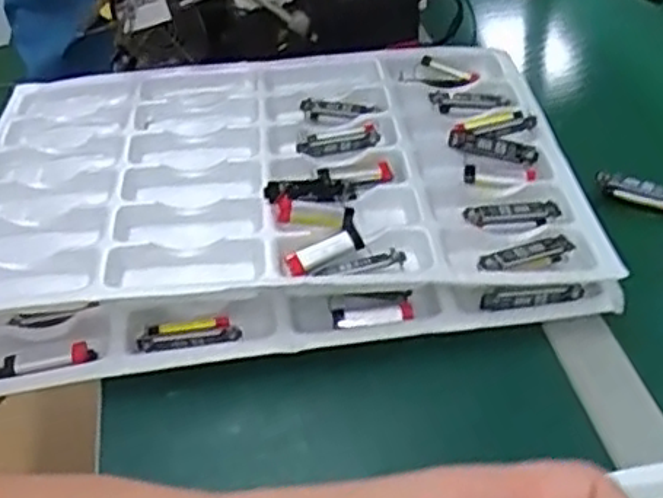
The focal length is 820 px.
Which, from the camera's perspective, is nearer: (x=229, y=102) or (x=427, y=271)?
(x=427, y=271)

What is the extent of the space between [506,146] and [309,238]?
0.635 ft

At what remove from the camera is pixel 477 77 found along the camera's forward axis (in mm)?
756

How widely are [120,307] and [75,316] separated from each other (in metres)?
0.034

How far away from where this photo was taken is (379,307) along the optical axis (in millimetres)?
568

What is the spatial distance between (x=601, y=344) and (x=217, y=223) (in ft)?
0.904

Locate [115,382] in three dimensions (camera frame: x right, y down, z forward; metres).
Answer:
(-0.141, 0.087, 0.536)

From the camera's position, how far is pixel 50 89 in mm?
775

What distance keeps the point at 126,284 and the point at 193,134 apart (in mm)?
183

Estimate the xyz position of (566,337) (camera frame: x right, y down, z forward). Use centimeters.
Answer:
(15.4, 5.8, 55.0)

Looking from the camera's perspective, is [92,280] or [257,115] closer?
[92,280]

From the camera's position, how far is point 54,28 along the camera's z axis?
5.713 ft

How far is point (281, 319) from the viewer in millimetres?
554

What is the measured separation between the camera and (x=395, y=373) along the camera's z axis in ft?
1.834

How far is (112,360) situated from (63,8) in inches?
51.81

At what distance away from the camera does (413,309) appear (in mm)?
579

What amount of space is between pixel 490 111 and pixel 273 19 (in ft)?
0.782

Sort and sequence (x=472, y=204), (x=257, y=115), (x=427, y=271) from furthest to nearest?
1. (x=257, y=115)
2. (x=472, y=204)
3. (x=427, y=271)

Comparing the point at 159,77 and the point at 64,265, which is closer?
the point at 64,265

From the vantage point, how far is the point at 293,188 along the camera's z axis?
0.595 m

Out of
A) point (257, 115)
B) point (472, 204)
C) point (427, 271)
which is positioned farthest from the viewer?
point (257, 115)

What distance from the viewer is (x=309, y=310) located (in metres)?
0.576

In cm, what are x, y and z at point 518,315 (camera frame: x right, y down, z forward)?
(12.4, 4.4, 55.7)
